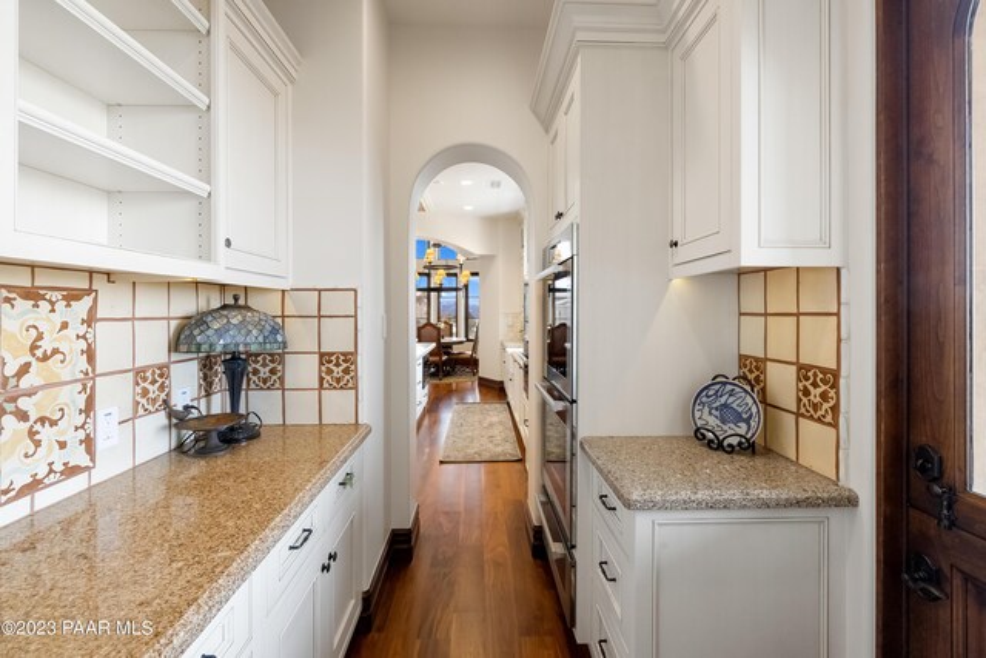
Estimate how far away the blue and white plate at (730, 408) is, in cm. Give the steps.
Opposite edges: (691, 409), (761, 409)
True size ≈ 25.3 cm
Size in the image = 761 - 691 = 70 px
Focal length ≈ 430 px
Depth = focal length · true size / size in the image = 430 · 25.3 / 70 = 155.4 cm
